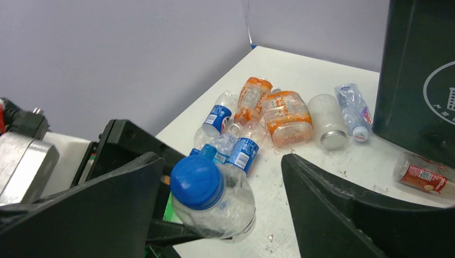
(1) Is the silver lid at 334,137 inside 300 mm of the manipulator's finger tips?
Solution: Nope
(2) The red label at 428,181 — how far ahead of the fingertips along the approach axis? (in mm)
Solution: 104 mm
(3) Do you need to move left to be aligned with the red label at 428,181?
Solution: Nope
